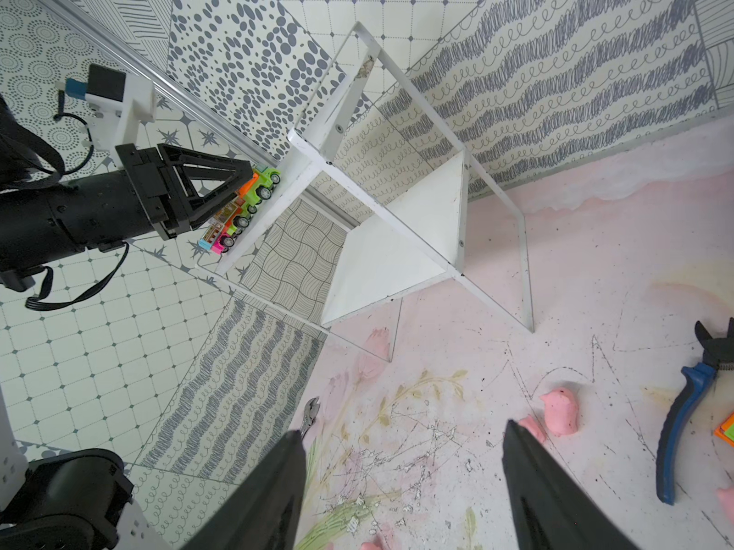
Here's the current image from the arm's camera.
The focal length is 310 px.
From fingertips to the blue-handled pliers, what's the distance?
31.2 cm

